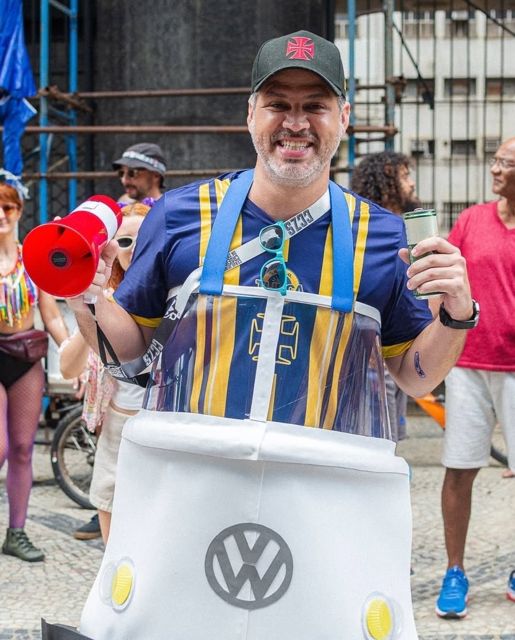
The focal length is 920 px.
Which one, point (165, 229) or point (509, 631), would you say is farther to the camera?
point (509, 631)

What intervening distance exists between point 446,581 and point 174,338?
97.6 inches

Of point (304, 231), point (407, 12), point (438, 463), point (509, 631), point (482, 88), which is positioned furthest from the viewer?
point (482, 88)

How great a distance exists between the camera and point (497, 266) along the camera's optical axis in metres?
4.05

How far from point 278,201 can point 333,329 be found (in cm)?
32

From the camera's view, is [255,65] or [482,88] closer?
[255,65]

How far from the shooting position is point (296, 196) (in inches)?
80.4

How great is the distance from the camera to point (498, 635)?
3701 mm

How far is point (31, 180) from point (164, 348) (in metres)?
6.35

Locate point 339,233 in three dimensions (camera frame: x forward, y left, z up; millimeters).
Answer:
(2014, -179, 188)

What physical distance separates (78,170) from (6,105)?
7.78 feet

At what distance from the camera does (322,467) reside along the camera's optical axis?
1846 millimetres

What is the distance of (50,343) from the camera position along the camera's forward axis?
6.86 m

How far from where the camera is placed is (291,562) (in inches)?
71.7

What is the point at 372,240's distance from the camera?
2084mm

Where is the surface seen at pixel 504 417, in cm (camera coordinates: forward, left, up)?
(404, -108, -43)

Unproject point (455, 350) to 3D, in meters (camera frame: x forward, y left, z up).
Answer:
(2.09, -0.45, -0.07)

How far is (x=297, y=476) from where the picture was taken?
184 cm

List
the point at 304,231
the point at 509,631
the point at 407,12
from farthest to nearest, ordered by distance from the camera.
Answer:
the point at 407,12
the point at 509,631
the point at 304,231

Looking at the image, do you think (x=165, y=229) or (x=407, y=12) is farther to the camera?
(x=407, y=12)

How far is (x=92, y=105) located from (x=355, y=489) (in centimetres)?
772

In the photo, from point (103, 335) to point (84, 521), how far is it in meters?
3.57

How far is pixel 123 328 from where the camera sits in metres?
2.12
